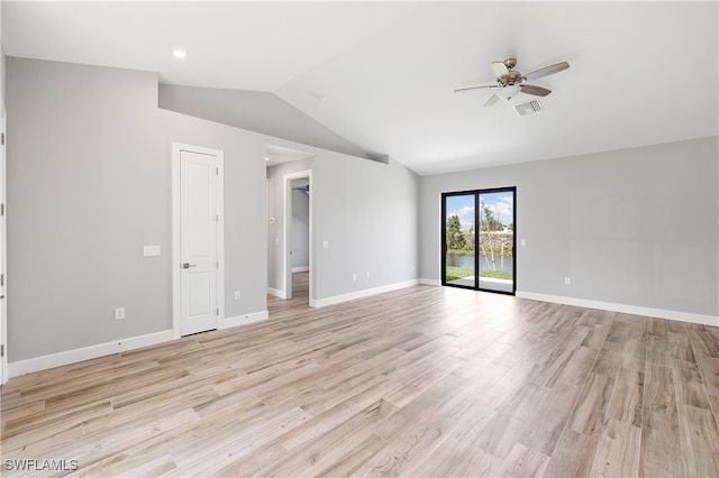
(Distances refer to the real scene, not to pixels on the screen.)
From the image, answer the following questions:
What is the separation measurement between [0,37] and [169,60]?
133cm

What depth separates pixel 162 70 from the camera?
386 centimetres

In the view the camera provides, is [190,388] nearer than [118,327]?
Yes

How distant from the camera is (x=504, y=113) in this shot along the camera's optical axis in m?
4.77

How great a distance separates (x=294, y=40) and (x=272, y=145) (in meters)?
1.74

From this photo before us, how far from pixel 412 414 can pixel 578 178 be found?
5.51 m

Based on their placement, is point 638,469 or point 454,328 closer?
point 638,469

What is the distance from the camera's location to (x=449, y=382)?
2861mm

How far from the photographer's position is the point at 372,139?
636 centimetres

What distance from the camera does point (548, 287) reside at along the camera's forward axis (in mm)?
6156

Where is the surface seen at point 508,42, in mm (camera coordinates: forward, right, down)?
(3355, 1576, -2087)

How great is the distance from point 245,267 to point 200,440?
2.80 m

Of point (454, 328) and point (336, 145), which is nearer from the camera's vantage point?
point (454, 328)

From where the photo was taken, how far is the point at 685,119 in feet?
14.3

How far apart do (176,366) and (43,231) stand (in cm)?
187

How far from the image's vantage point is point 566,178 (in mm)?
5906

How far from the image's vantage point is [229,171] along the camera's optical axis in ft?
14.6

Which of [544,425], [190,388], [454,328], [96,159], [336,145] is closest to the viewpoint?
[544,425]

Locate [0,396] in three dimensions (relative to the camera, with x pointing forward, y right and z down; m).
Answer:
(2.63, -2.97, 1.31)

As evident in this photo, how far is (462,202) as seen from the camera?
7500 millimetres

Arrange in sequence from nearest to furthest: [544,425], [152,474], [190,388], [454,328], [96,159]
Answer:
1. [152,474]
2. [544,425]
3. [190,388]
4. [96,159]
5. [454,328]

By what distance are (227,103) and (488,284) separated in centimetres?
631

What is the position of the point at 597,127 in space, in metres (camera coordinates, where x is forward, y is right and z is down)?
(4.80, 3.60, -1.69)
